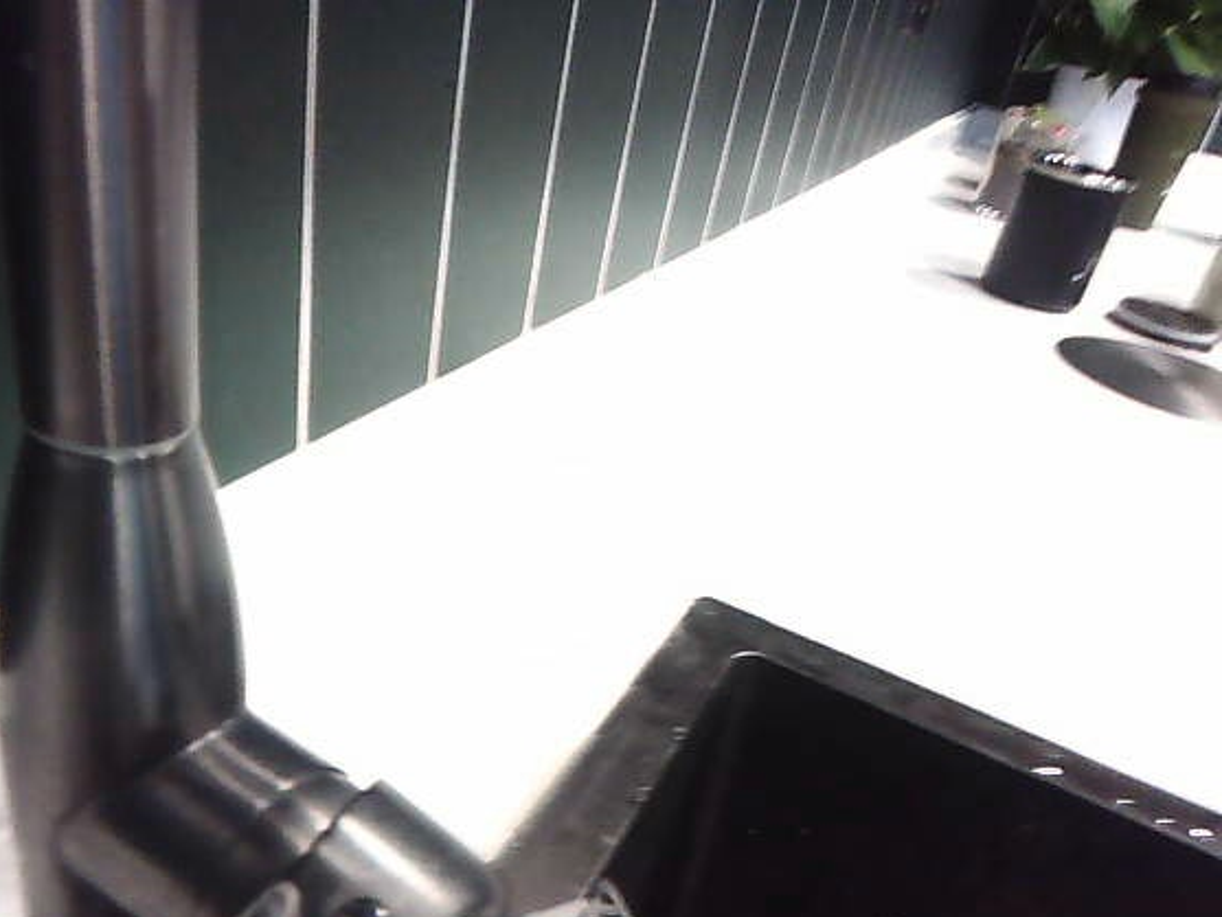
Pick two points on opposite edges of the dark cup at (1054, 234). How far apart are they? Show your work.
Actual size ≈ 7.4 cm
Edges: (1009, 215), (1100, 254)
Size in the image = sqrt((1100 - 1009)^2 + (254 - 215)^2) = 99 px
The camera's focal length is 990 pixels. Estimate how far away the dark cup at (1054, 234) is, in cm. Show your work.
Depth = focal length * actual size / size in the image = 990 * 7.4 / 99 = 74.0 cm
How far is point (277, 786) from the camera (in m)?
0.16
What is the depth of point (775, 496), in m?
0.47
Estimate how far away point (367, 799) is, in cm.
16.1
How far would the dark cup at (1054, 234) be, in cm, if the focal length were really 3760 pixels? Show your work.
Depth = focal length * actual size / size in the image = 3760 * 7.4 / 99 = 281.1 cm
